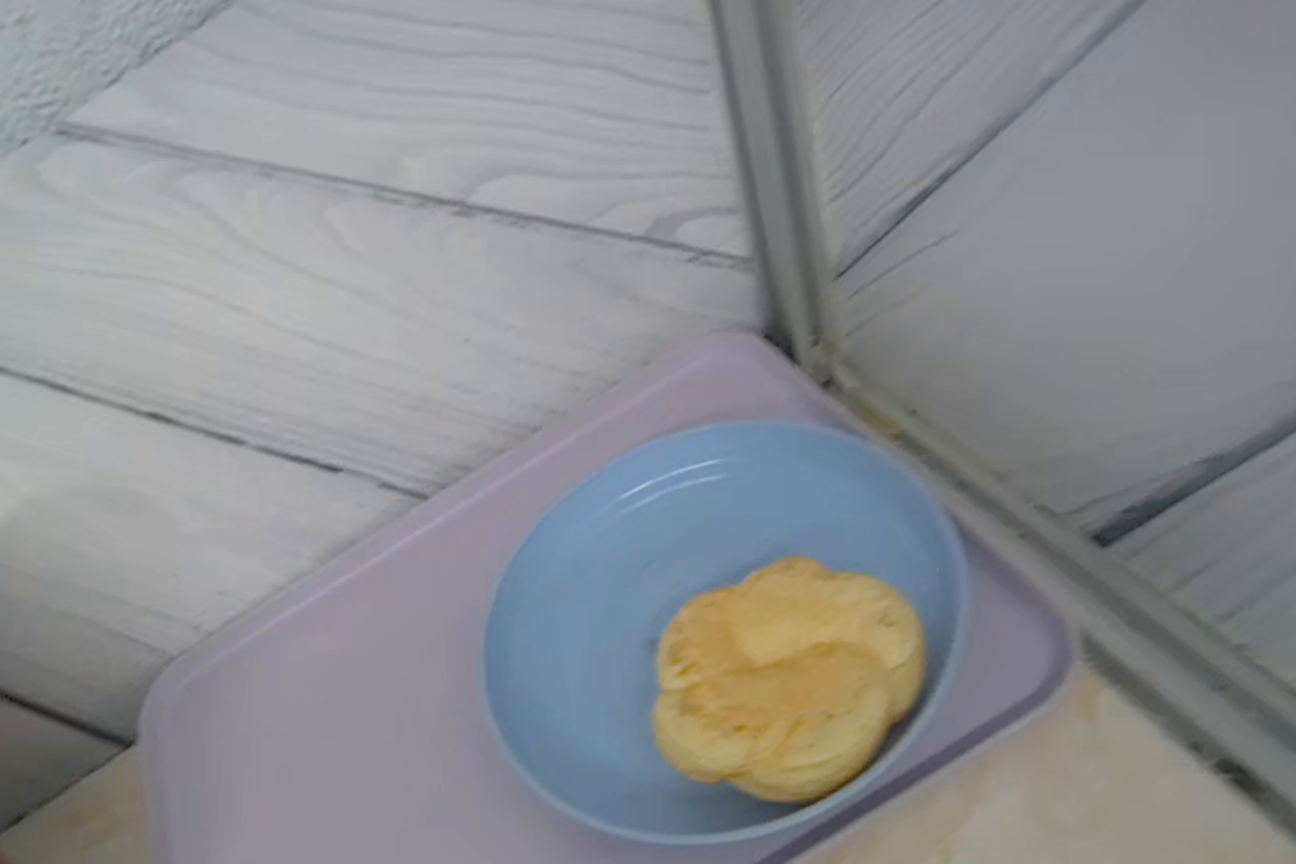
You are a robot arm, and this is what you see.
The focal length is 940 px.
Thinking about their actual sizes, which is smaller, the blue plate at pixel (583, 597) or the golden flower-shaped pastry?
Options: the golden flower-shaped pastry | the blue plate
the golden flower-shaped pastry
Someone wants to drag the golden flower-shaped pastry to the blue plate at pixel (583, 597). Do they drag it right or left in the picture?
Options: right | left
left
